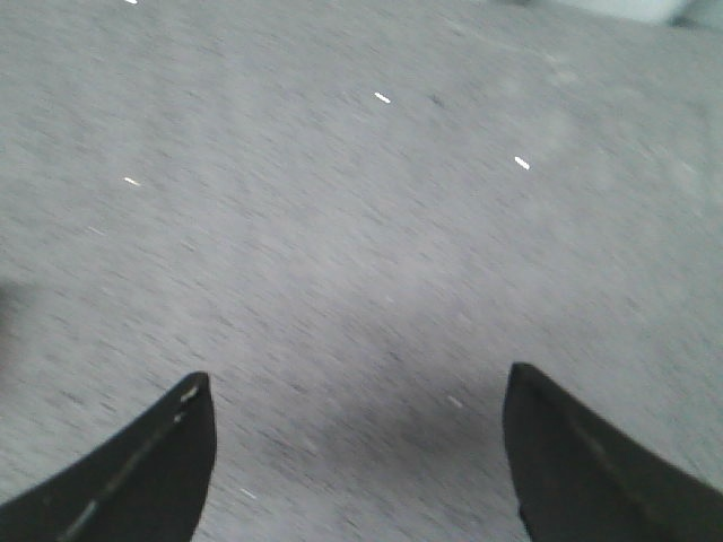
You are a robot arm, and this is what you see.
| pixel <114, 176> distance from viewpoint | 0.349 m. |
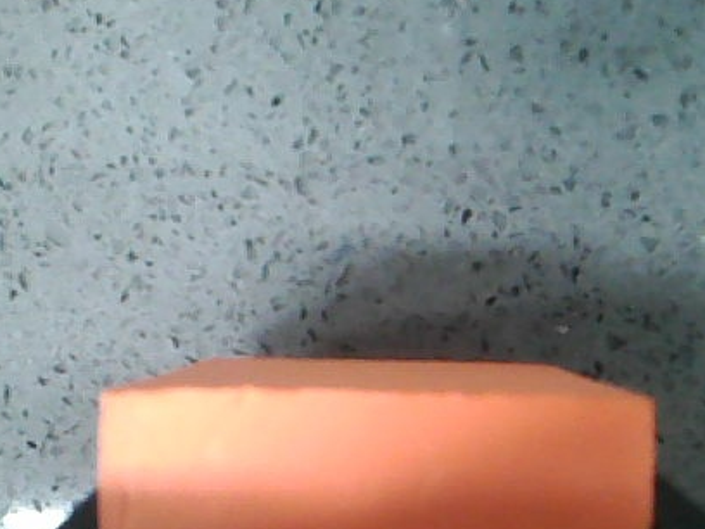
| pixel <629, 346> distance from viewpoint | 0.156 m. |
